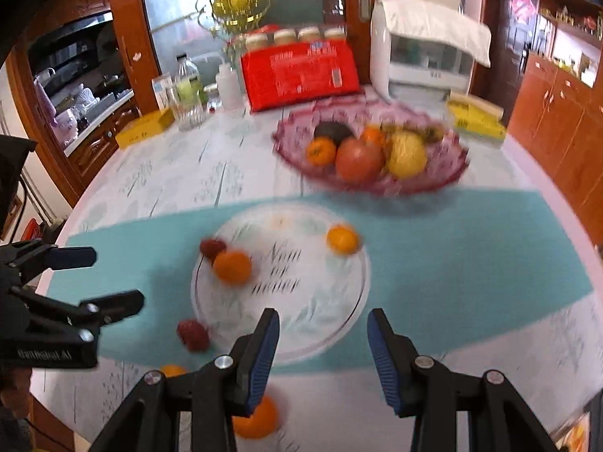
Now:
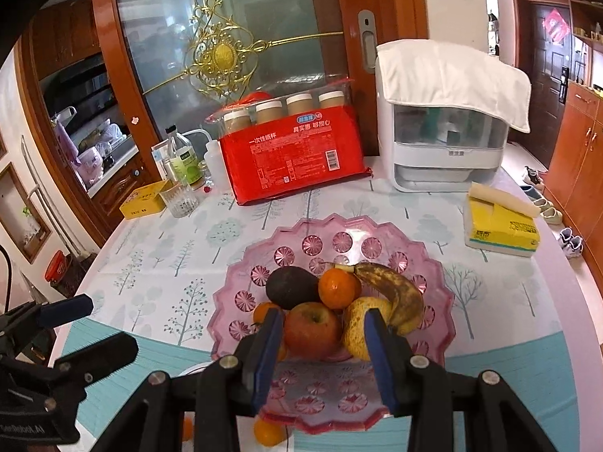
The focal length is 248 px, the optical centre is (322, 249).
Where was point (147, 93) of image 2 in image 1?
[154, 32]
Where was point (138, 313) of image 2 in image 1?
[157, 200]
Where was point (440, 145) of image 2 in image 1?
[424, 68]
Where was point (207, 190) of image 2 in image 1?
[212, 110]
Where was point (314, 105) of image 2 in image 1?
[321, 38]
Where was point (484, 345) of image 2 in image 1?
[484, 186]
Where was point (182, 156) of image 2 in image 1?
[191, 80]
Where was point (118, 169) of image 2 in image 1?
[92, 130]
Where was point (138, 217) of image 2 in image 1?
[136, 143]
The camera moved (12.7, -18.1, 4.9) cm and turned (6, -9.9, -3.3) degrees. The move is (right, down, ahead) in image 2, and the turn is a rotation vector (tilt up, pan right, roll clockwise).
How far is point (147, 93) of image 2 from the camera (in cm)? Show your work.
In image 1: (154, 32)
Lens distortion: too large to triangulate
Depth: about 49.5 cm
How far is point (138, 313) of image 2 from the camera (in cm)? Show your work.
In image 1: (157, 200)
Lens distortion: too large to triangulate
Depth: about 36.1 cm
